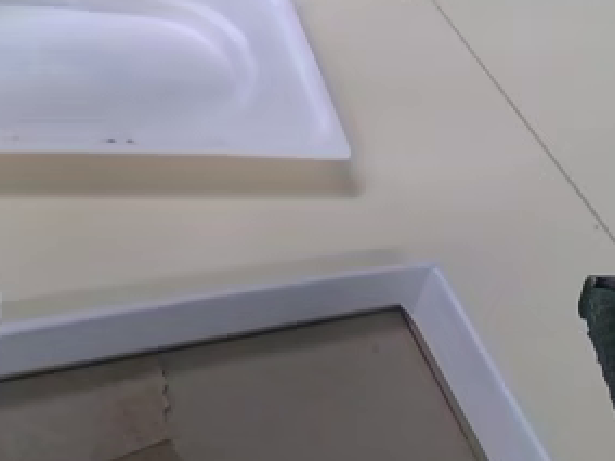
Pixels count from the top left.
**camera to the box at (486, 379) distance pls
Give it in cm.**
23.4 centimeters

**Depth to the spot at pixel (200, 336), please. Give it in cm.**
21.5 centimeters

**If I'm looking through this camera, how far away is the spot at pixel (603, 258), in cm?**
29.6 centimeters

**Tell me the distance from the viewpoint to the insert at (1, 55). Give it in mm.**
256 millimeters

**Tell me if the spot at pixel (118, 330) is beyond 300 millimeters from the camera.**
nope

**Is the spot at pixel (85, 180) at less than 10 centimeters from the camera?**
nope

